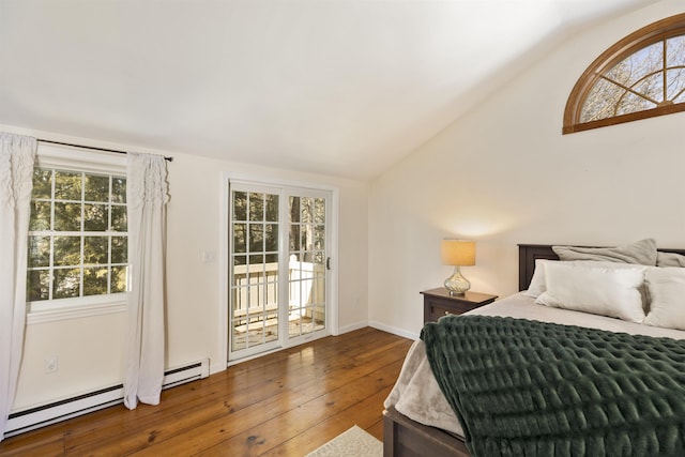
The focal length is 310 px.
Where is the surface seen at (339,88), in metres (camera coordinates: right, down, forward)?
(-0.02, -1.17, 2.60)

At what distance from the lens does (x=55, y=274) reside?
2352mm

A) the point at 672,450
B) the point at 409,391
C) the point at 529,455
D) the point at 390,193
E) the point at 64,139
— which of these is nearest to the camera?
the point at 672,450

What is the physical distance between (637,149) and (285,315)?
3.58 metres

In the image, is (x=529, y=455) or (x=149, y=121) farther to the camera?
(x=149, y=121)

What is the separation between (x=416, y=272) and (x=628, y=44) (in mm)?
2856

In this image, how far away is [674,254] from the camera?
2191mm

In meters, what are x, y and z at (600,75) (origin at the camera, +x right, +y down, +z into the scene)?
(2.28, -1.35, 2.76)

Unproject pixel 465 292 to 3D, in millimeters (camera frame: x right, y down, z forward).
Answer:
(1260, 660, 3213)

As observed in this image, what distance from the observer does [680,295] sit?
1742mm

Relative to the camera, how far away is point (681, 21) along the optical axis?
93.5 inches

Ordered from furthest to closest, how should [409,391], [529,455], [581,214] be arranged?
1. [581,214]
2. [409,391]
3. [529,455]

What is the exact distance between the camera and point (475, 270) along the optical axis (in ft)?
11.2

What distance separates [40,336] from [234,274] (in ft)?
4.83

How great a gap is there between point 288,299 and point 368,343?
1108 millimetres

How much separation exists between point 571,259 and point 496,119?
1.60m

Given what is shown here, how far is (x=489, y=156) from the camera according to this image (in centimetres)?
332

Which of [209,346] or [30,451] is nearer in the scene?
[30,451]

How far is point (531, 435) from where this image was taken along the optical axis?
3.42ft

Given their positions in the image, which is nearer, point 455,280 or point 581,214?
point 581,214

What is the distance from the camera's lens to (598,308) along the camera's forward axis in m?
1.97

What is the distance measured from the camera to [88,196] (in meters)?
2.49

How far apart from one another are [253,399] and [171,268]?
1.32m
